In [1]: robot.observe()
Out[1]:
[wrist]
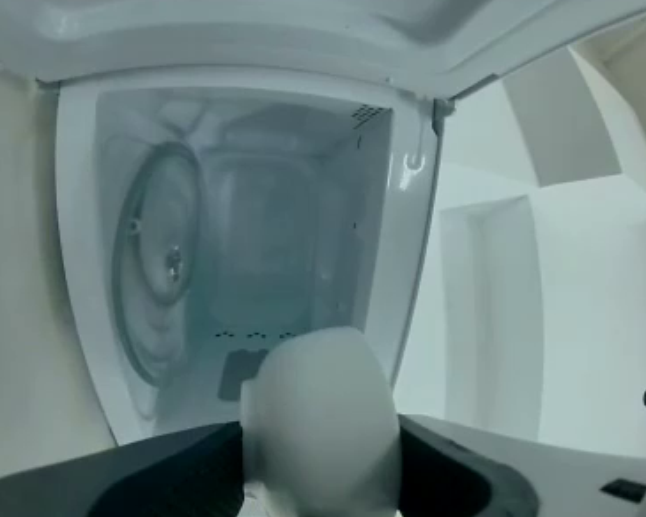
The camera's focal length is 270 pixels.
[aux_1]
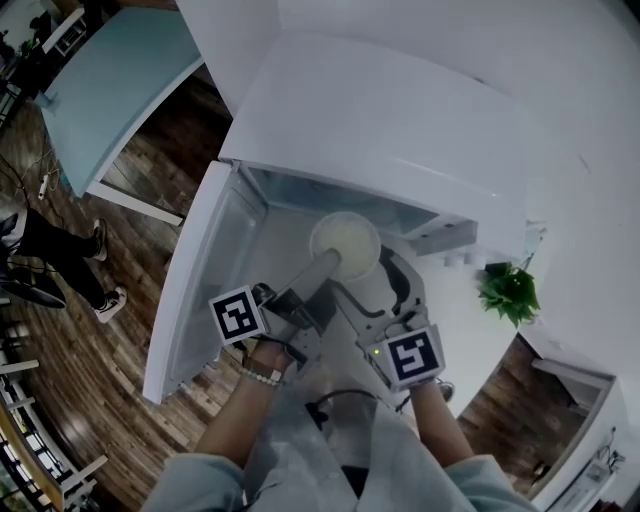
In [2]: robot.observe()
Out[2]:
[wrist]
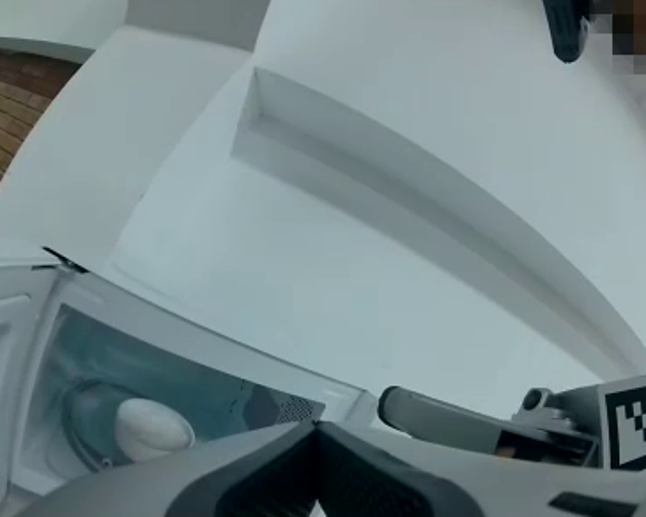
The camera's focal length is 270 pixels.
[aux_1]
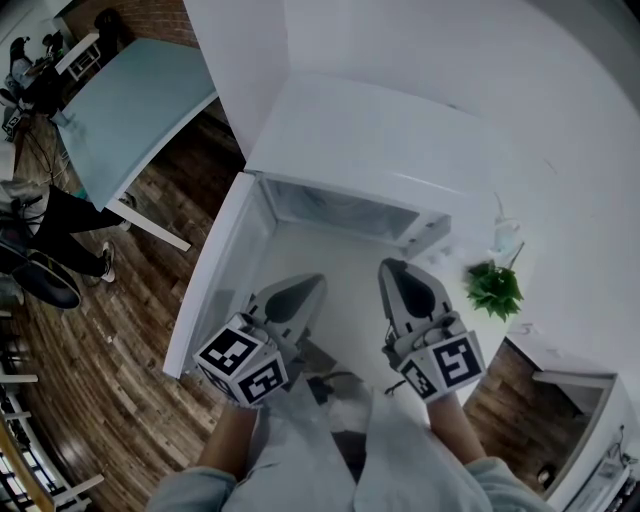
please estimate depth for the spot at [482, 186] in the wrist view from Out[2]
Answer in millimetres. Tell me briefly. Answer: That's 538 millimeters.
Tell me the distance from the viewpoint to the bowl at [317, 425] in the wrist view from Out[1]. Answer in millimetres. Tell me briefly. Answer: 82 millimeters from the camera.
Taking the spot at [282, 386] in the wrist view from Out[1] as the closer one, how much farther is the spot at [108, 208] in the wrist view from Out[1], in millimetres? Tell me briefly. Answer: 50 millimeters more distance.
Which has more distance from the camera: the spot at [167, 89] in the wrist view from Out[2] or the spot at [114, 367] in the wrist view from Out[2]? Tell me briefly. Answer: the spot at [167, 89] in the wrist view from Out[2]
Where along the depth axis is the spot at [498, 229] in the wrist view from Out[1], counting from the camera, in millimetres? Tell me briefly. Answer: Roughly 612 millimeters.
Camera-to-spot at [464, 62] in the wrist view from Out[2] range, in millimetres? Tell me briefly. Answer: Approximately 612 millimeters.
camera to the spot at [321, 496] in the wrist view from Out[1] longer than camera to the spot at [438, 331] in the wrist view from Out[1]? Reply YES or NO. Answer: NO
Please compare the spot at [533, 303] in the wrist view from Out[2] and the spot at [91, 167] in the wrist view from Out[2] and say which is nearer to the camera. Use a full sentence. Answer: That would be the spot at [91, 167] in the wrist view from Out[2].
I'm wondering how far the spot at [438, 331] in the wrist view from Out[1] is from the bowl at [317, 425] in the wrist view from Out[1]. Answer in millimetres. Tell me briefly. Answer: Approximately 573 millimeters.
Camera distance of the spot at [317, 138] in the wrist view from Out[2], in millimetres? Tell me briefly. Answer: I'd estimate 663 millimeters.
